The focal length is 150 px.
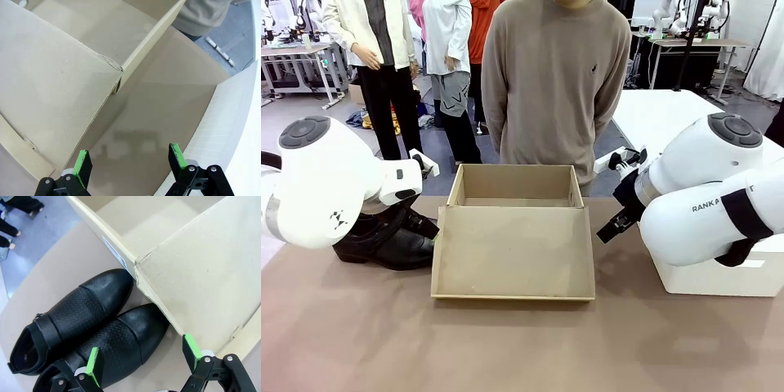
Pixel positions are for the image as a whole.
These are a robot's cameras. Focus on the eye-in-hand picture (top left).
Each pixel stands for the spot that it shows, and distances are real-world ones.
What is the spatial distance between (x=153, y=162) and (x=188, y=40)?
0.817ft

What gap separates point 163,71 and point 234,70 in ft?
3.877

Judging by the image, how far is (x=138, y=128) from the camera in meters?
0.252

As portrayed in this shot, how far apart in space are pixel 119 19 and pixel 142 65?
115 mm

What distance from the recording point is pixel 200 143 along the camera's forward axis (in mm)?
203

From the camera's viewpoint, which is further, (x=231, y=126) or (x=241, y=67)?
(x=241, y=67)

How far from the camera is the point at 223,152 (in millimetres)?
136

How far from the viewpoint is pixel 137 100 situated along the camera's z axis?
259 mm

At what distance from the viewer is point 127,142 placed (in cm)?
24.9

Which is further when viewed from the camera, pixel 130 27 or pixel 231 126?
pixel 130 27

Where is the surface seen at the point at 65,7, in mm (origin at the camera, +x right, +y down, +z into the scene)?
(-151, -229, 286)

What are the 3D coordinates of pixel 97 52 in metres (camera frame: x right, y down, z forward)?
(-0.059, -0.097, 0.270)

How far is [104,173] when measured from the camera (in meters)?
0.242

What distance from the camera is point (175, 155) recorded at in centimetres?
10.8

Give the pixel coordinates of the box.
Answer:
[61,82]

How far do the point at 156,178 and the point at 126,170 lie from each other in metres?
0.055

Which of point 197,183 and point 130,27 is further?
point 130,27

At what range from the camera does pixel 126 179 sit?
0.784 ft
